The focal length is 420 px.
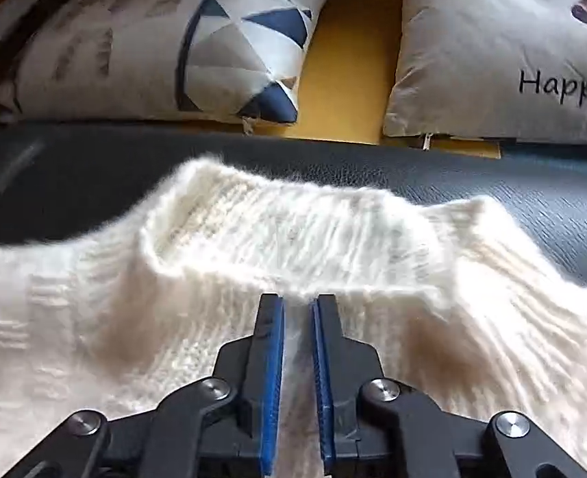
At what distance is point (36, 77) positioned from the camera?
49.1 centimetres

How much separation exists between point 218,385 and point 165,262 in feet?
0.208

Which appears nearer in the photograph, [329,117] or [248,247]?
[248,247]

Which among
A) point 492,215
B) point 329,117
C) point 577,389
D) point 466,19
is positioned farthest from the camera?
point 329,117

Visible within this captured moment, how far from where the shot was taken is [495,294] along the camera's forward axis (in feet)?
0.390

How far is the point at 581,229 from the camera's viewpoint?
147 millimetres

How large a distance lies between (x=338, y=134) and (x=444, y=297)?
1.119 feet

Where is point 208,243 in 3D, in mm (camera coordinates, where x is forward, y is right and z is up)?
(143, -29, -2)

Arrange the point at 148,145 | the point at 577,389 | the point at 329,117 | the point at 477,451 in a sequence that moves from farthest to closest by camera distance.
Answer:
the point at 329,117, the point at 148,145, the point at 577,389, the point at 477,451

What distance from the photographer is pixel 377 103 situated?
1.455 feet

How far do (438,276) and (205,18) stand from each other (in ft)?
1.467

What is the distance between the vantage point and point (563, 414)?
3.90 inches

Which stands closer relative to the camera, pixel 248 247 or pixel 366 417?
pixel 366 417

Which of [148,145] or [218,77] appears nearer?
[148,145]

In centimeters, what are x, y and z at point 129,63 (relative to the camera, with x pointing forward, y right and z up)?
(44.9, -19.9, 20.6)

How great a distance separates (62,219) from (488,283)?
0.683ft

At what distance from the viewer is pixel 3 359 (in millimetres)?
132

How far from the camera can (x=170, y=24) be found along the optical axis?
0.451 metres

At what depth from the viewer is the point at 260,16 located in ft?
1.505

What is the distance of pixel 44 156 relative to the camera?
0.807 ft

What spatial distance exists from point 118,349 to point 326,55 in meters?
0.473

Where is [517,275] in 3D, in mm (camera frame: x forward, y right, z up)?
(124, 73, -14)

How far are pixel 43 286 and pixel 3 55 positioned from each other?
71.9cm
